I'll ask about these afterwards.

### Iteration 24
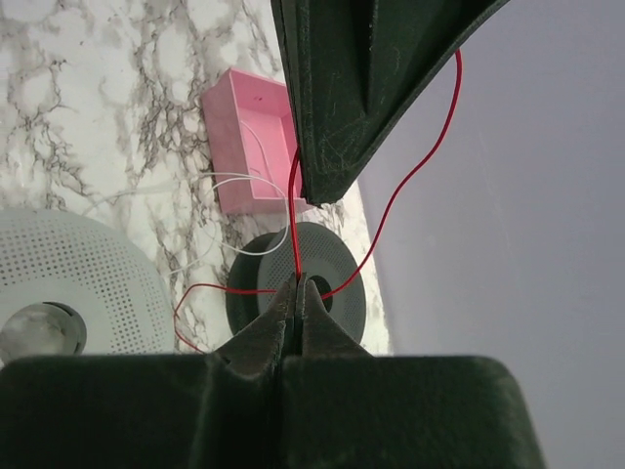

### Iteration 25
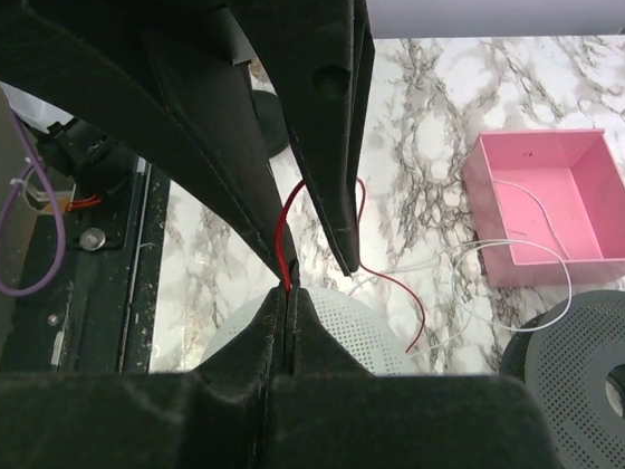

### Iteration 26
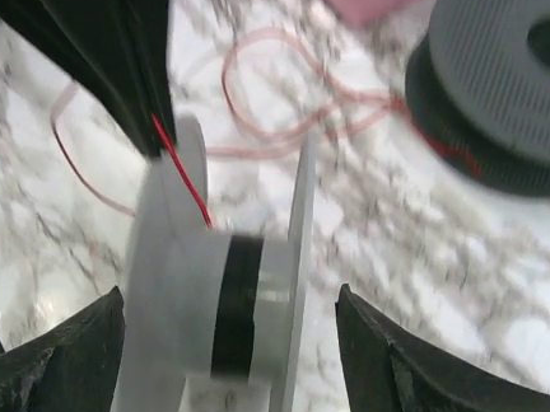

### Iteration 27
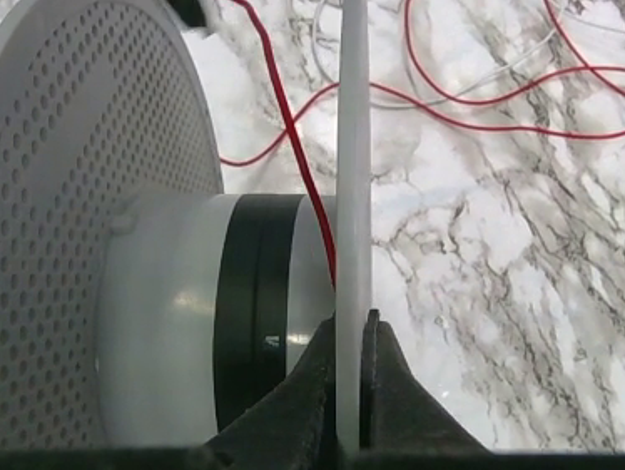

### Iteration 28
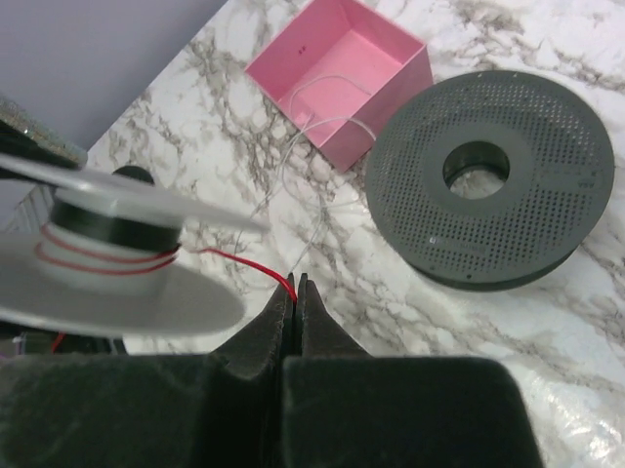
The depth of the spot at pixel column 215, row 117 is 581 millimeters.
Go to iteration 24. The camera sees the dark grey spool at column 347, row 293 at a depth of 546 millimeters.
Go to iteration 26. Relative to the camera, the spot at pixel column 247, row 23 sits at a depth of 463 millimeters.
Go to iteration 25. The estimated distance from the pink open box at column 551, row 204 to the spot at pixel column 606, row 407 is 255 millimeters.
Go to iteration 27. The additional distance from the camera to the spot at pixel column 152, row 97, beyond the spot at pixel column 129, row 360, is 32 millimeters.
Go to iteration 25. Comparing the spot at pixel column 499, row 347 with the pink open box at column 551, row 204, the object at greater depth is the pink open box at column 551, row 204.
